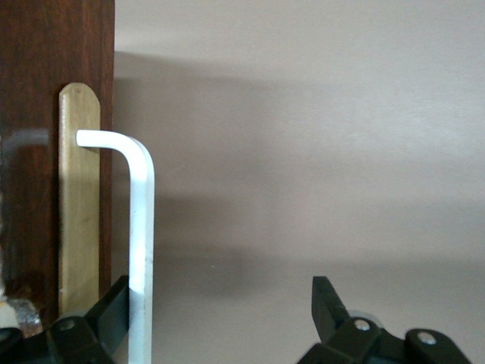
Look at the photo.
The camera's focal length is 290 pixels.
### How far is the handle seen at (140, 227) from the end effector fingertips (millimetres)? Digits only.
67

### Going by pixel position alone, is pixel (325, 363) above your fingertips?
no

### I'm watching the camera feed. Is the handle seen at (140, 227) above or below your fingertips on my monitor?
above

